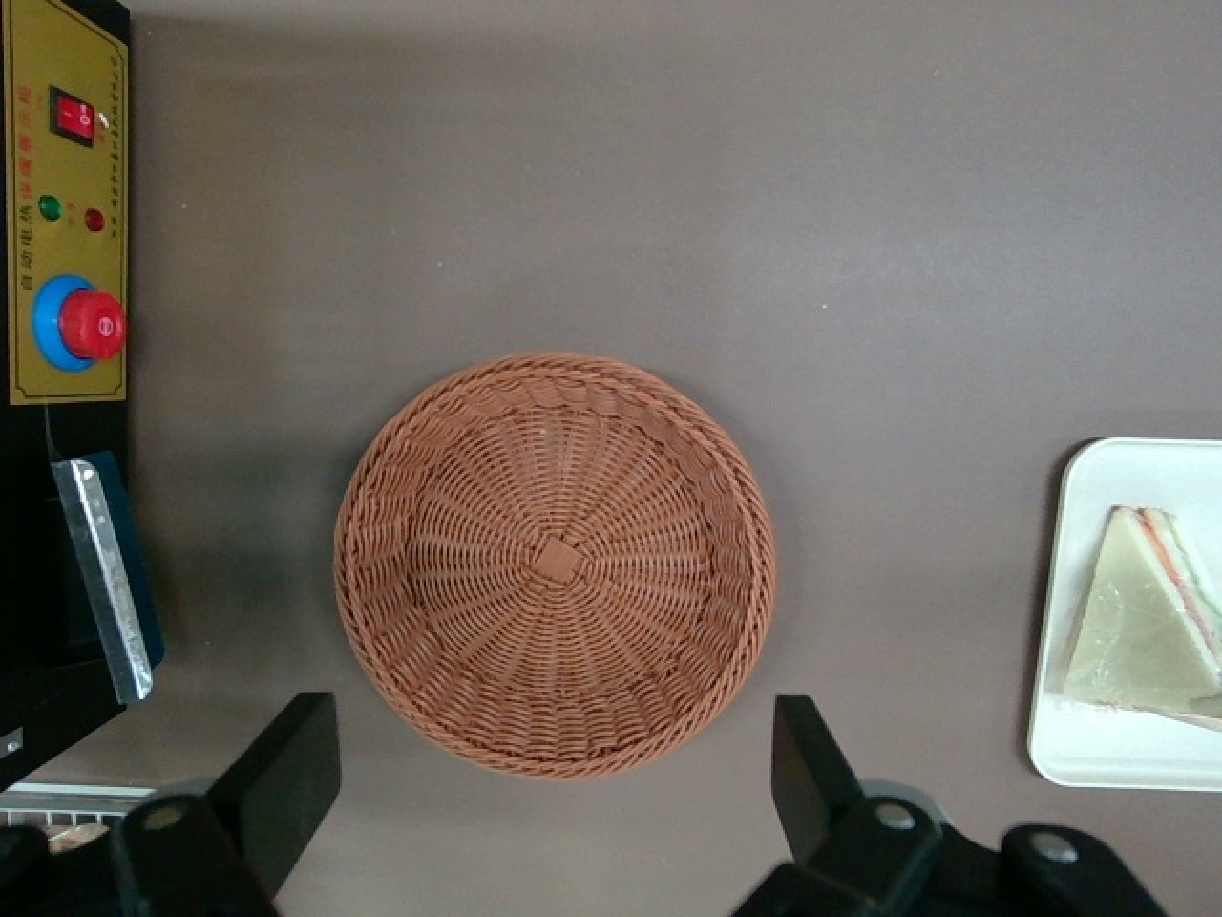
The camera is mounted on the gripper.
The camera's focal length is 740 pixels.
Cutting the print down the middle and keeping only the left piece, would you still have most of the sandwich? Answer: no
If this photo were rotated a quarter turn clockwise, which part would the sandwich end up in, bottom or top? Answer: bottom
